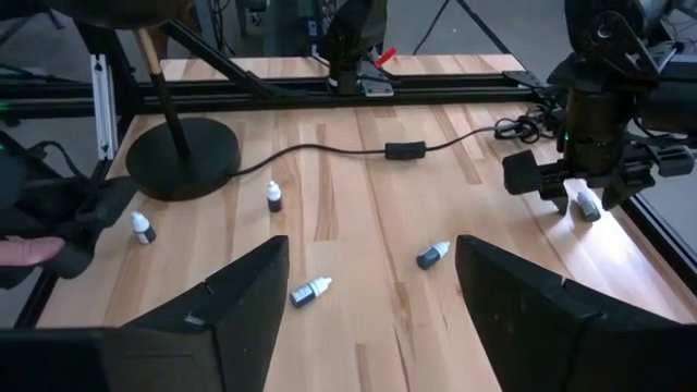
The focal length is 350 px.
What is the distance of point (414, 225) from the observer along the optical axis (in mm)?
463

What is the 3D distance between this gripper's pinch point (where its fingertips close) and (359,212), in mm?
366

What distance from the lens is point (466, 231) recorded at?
46.2 centimetres

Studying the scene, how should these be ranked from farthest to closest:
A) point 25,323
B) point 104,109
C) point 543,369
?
point 104,109 → point 25,323 → point 543,369

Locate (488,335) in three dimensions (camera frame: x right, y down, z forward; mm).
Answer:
(38, 38, 94)

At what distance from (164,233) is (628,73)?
0.523m

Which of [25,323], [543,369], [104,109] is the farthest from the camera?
[104,109]

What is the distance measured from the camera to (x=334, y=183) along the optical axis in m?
0.508

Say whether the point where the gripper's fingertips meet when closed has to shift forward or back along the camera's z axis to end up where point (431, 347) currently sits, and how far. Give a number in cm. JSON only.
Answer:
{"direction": "forward", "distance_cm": 25.0}

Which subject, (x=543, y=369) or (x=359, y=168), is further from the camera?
(x=359, y=168)

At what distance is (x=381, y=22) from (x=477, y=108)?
0.805 ft

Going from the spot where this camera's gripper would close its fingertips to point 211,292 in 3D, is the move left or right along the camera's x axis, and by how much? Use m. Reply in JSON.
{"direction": "left", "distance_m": 0.037}

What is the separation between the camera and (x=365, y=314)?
38.0 centimetres

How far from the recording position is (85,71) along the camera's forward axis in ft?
7.072

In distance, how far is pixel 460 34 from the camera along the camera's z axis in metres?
2.907

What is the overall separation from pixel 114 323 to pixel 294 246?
20.1cm

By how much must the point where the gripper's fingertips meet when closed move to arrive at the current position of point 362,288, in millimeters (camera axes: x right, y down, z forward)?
(6, 88, 292)

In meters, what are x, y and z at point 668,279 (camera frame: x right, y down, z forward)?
(0.390, 0.104, 0.426)

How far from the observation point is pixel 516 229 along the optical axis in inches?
18.39

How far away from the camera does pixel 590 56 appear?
33.4 cm

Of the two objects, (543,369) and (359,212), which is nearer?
(543,369)

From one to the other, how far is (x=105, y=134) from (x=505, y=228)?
1.916ft

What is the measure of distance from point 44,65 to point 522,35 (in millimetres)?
3436

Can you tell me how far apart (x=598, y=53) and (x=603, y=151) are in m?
0.114

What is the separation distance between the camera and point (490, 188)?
20.24 inches

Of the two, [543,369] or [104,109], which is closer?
[543,369]

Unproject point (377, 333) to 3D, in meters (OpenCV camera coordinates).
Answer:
(0.031, 0.145, 0.366)
